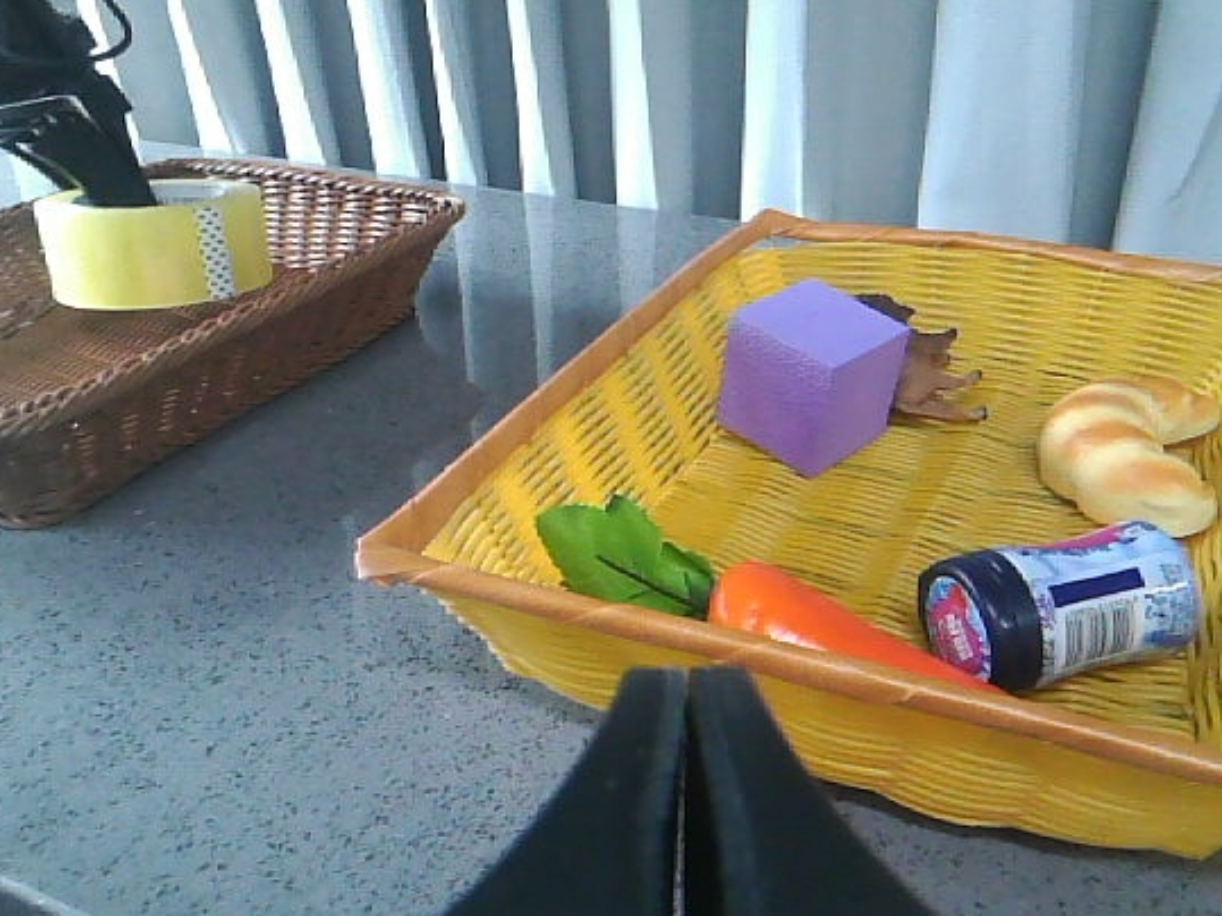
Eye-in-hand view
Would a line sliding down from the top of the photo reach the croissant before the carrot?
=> yes
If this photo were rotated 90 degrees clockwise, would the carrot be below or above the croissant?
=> above
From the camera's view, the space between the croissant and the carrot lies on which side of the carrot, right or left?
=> right
